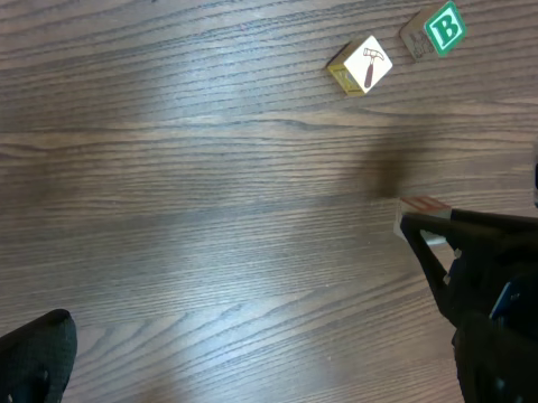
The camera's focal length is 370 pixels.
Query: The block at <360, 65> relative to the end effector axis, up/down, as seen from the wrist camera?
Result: Up: 4.5 cm
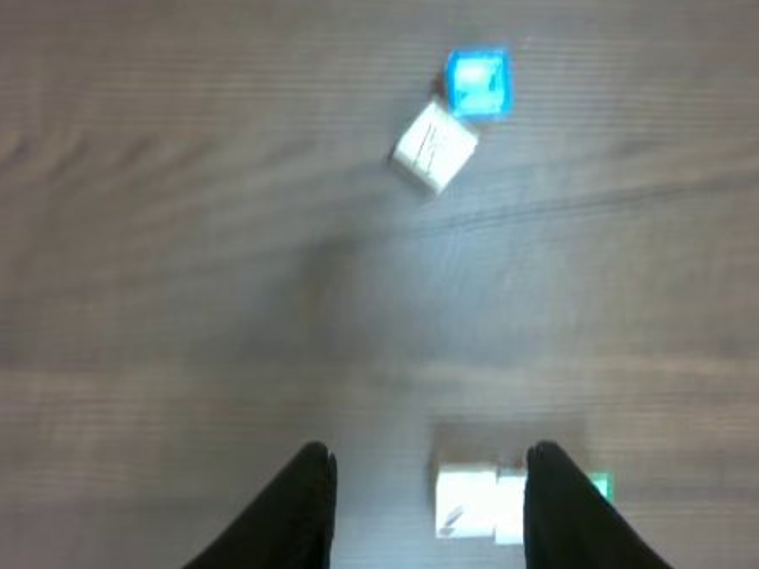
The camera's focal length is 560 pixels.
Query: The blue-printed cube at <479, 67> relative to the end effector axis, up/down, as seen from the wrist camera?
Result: Up: 4.5 cm
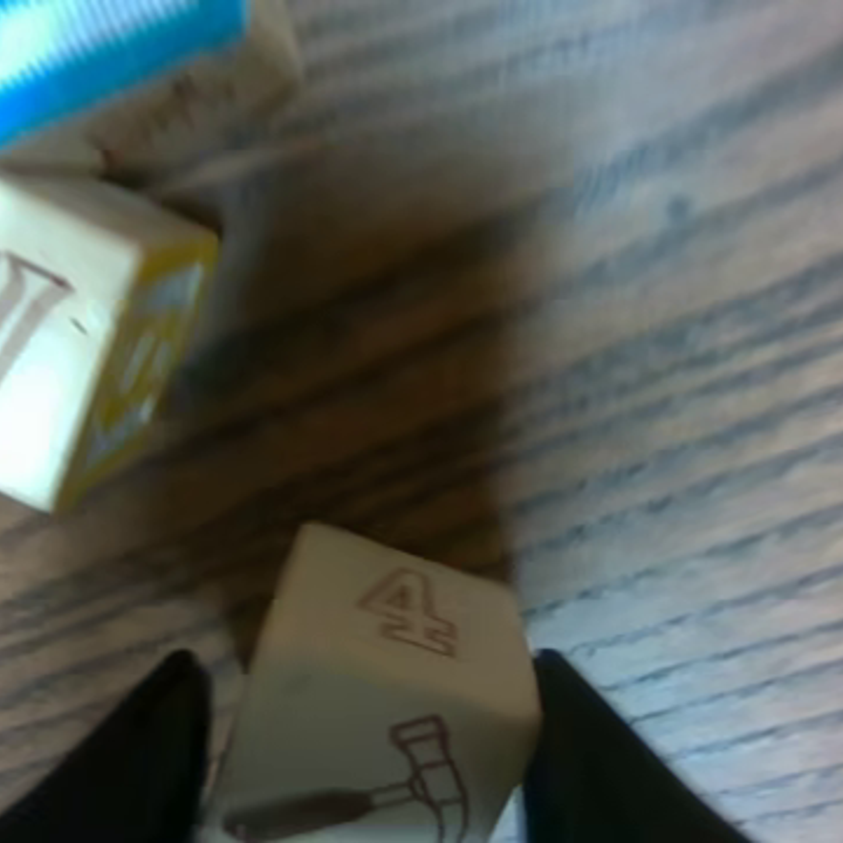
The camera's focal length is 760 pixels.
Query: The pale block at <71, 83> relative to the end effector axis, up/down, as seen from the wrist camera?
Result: Up: 7.0 cm
